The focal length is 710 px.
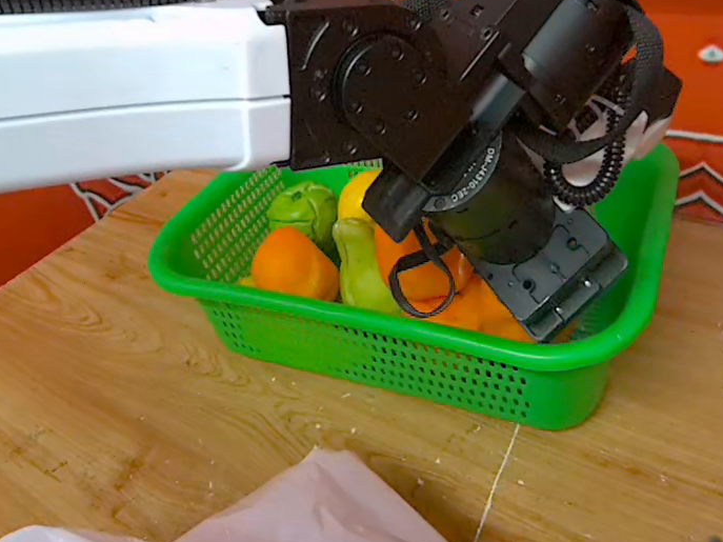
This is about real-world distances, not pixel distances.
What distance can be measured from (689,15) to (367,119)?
0.424 metres

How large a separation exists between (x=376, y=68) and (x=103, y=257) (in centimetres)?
57.0

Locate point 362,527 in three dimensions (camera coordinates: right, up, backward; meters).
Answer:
(0.000, -0.108, -0.342)

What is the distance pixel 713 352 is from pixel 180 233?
0.410 metres

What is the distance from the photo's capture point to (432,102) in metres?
0.281

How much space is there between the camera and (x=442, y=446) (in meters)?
0.492

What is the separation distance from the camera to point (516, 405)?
1.562ft

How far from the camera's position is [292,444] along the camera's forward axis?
0.516m

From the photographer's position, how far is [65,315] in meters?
0.688

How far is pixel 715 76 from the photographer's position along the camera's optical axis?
1.900 ft

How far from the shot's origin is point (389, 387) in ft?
1.750

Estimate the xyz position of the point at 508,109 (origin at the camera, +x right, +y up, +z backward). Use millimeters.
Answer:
(63, 66, -299)

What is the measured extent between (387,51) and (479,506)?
11.41 inches

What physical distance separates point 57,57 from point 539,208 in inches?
9.22

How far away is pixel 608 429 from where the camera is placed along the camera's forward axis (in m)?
0.477

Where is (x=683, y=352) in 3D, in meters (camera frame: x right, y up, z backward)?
(0.229, -0.051, -0.514)

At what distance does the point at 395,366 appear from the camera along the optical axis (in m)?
0.513

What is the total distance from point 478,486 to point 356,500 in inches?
5.14
